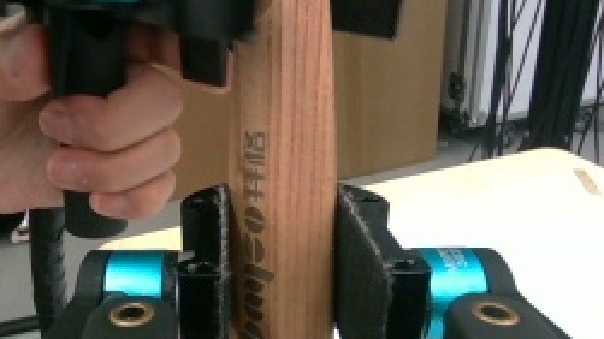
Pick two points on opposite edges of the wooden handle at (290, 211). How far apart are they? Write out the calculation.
Real size ≈ 1.8 cm
Edges: (234, 211), (333, 211)
Size in pixels = 333 - 234 = 99 px
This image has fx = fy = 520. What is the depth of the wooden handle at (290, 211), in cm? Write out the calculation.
Distance = focal length · real size / size in pixels = 520 · 1.8 / 99 = 9.5 cm
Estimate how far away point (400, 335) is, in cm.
7.6
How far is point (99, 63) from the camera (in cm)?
17.0
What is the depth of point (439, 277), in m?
0.080
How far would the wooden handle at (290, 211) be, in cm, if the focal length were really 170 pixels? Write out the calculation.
Distance = focal length · real size / size in pixels = 170 · 1.8 / 99 = 3.1 cm
